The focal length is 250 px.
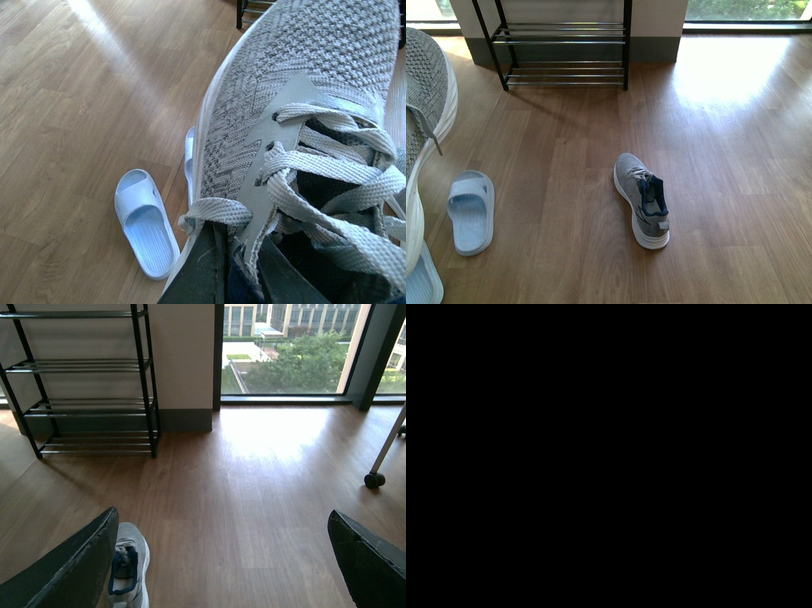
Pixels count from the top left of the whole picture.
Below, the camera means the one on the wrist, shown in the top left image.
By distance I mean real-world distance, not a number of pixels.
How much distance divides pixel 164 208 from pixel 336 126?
1.662 feet

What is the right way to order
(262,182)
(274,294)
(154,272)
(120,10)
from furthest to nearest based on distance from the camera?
(120,10) → (154,272) → (262,182) → (274,294)

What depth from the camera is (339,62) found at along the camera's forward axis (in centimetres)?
11.2

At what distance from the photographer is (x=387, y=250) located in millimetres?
65

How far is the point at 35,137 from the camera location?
2.429 feet

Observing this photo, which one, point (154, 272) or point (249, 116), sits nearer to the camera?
point (249, 116)

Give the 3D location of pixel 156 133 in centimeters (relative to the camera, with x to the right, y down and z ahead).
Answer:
(-12.5, -6.0, 68.5)

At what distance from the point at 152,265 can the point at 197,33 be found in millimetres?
743

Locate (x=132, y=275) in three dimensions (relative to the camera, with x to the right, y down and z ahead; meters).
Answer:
(-0.147, 0.250, 0.524)

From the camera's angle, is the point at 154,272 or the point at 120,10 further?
the point at 120,10

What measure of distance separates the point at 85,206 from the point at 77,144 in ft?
0.637

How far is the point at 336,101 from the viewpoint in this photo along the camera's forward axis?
10.7 centimetres

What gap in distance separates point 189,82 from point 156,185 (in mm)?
335

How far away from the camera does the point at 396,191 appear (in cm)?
7.7

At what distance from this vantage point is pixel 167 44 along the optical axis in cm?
86.0

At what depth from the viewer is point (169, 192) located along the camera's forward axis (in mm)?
588

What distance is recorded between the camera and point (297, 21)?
0.119 metres
